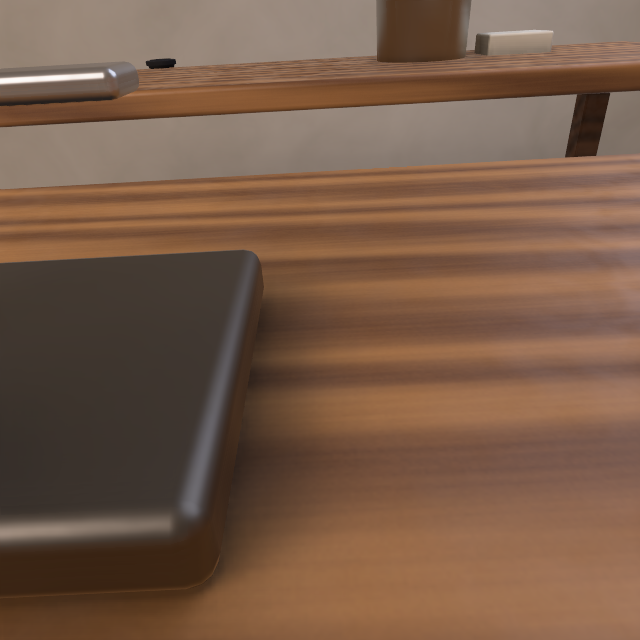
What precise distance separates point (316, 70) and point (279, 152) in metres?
1.524

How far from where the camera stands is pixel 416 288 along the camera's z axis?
0.257 m

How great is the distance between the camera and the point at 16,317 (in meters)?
0.193

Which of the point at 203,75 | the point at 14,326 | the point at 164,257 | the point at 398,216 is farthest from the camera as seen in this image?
the point at 203,75

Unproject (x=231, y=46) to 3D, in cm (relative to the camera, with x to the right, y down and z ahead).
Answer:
(-37.0, -114.3, 210.5)

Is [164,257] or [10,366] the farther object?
[164,257]

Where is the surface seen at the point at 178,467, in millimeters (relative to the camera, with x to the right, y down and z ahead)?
(-35, 36, 123)

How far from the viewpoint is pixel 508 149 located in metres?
2.344

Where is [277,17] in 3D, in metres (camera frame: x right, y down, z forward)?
(-0.173, -1.235, 2.055)

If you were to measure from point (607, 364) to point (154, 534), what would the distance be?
6.80 inches

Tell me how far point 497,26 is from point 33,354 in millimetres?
2424

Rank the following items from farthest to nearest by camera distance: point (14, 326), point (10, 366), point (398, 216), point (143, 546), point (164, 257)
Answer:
point (398, 216)
point (164, 257)
point (14, 326)
point (10, 366)
point (143, 546)

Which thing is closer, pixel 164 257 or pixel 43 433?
pixel 43 433

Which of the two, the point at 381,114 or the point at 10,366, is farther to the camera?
the point at 381,114

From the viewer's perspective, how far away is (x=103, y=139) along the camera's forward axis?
89.95 inches

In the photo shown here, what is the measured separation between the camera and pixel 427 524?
0.454 ft

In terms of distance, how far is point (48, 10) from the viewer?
2027mm

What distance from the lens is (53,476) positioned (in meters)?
0.123

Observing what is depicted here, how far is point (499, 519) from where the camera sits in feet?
0.454

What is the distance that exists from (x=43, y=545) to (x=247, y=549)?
0.161 feet

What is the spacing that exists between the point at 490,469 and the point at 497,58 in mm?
921

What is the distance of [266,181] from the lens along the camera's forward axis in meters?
0.443

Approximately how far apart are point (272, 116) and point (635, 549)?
92.48 inches
